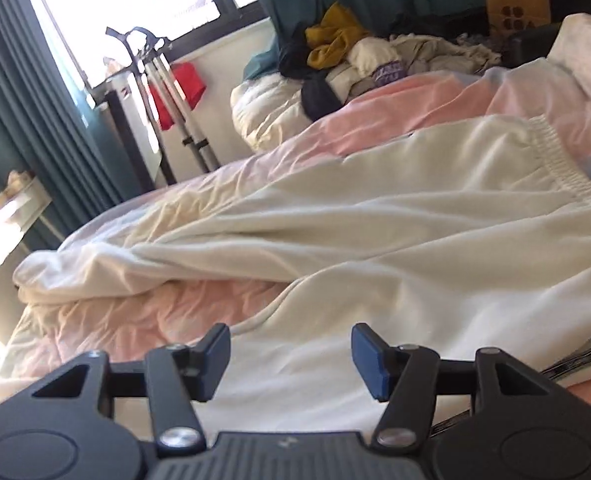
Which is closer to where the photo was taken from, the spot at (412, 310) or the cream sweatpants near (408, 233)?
The spot at (412, 310).
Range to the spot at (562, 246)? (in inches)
10.8 inches.
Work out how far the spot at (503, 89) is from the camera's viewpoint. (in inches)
20.2 inches.
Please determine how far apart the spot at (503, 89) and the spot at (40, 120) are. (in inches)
78.1 inches.
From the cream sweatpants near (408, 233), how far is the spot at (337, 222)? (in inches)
3.3 inches.
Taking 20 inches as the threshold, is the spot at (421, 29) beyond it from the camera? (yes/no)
Yes.
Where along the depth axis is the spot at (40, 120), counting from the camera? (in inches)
59.6 inches.
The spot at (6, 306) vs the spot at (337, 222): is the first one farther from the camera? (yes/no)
Yes.
